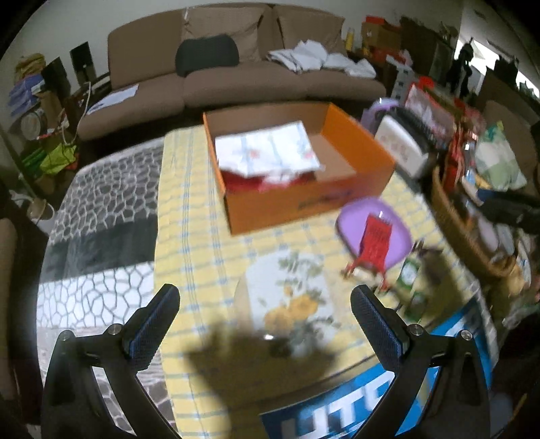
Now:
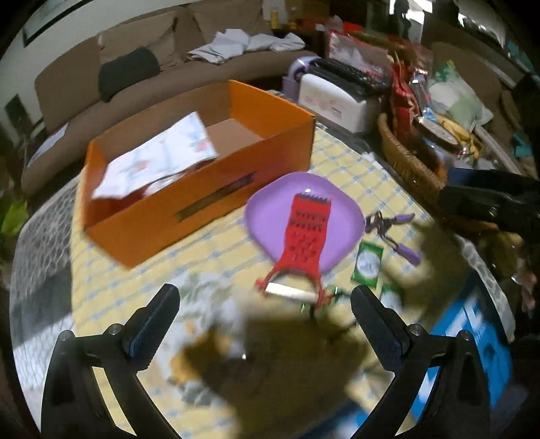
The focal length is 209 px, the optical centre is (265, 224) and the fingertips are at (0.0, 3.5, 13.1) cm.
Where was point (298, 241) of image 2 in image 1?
[370, 246]
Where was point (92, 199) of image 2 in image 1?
[220, 169]
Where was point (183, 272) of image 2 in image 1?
[286, 248]
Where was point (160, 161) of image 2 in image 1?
[271, 156]
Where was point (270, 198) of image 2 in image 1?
[355, 212]
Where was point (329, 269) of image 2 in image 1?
[386, 270]
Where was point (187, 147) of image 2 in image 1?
[295, 152]
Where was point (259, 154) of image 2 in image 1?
[354, 180]
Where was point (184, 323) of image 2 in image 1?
[284, 286]
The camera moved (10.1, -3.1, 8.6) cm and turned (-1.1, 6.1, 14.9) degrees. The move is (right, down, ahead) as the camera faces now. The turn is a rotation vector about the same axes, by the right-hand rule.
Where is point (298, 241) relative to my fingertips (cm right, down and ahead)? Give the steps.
Match in image 1: (370, 246)
Lens distortion: too large to triangulate
Depth by eye ≈ 21.5 cm
Right of the camera = (x - centre x) × depth / focal length = (298 - 265) × 21.5 / 209 = 3.4 cm
Down from the camera = (y - centre y) × depth / focal length = (241 - 224) × 21.5 / 209 = 1.7 cm
Offset = (right, down, depth) - fingertips = (3.4, 1.7, 21.5) - (0.0, 3.5, 13.1) = (3.4, -1.8, 8.4) cm
Between the fingers? no
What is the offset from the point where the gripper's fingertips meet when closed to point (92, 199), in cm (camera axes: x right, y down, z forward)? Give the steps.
Match in image 1: (220, 169)
Lens distortion: too large to triangulate
Depth by eye ≈ 19.5 cm
Right of the camera ≈ -21.9 cm
Down from the camera ≈ -3.2 cm
Offset = (right, down, depth) - fingertips = (-21.9, -3.2, 19.5) - (0.0, 3.5, 13.1) = (-21.9, -6.7, 6.4) cm
Between the fingers? no
